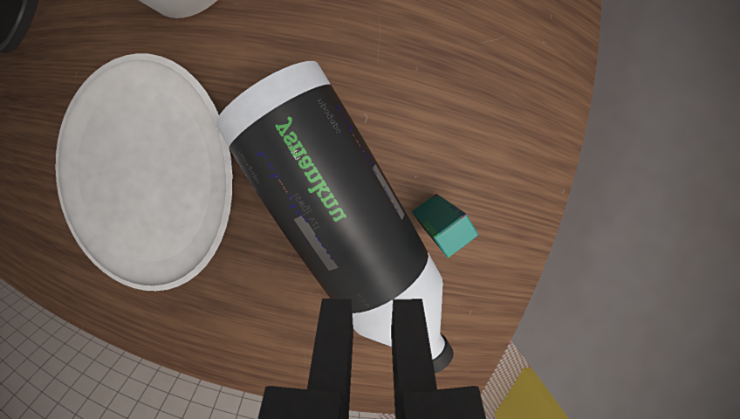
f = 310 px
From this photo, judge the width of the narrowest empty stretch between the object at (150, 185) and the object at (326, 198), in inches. 0.4
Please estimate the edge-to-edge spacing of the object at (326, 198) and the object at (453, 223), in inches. 0.2
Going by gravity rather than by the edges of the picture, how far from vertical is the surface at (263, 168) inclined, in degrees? 61
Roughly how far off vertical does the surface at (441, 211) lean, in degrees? 0
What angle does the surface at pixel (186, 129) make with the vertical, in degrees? 90
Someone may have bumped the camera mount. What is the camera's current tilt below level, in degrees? 75
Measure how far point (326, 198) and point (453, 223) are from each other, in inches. 2.7
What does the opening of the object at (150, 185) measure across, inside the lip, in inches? 6.8
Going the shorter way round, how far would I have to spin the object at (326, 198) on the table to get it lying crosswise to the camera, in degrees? 60
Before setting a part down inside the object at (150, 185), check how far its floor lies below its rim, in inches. 0.4
